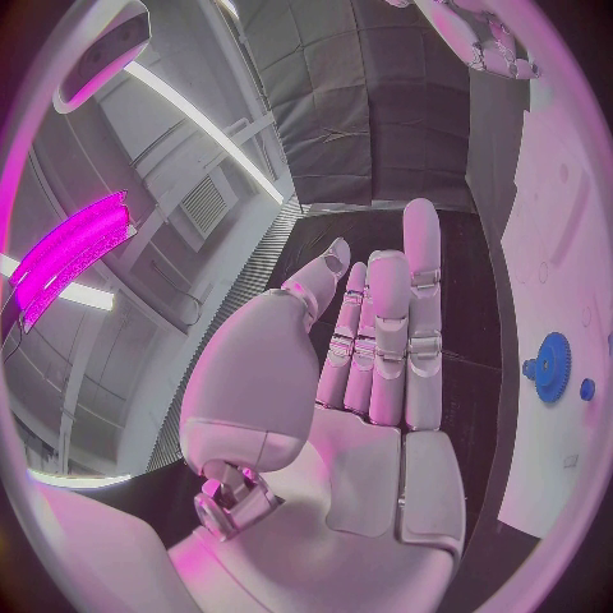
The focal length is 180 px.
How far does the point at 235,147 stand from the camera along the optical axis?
118.7 cm

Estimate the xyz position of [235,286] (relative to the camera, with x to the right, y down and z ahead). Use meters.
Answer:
(-0.632, -0.147, 1.397)

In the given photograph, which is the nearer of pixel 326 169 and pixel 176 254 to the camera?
pixel 326 169

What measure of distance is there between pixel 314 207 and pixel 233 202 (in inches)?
47.82

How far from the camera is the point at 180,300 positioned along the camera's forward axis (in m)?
1.75

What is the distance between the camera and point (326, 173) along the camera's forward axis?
1.08 m

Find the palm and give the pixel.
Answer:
(372, 422)

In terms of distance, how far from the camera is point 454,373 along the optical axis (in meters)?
0.60

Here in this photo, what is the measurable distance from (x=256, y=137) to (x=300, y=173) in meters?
1.78

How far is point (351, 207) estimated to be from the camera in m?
1.23

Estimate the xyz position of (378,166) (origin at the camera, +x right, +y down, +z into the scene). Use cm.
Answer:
(46.6, -76.3, 96.8)

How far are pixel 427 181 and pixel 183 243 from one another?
239.6 centimetres

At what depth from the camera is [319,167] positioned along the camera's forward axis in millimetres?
1067

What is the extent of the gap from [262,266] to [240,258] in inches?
25.27

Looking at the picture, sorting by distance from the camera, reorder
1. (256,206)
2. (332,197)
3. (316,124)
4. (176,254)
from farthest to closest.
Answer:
(256,206)
(176,254)
(332,197)
(316,124)

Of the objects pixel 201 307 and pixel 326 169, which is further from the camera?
pixel 201 307

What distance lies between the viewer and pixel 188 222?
1614 mm

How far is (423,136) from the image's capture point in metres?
0.73
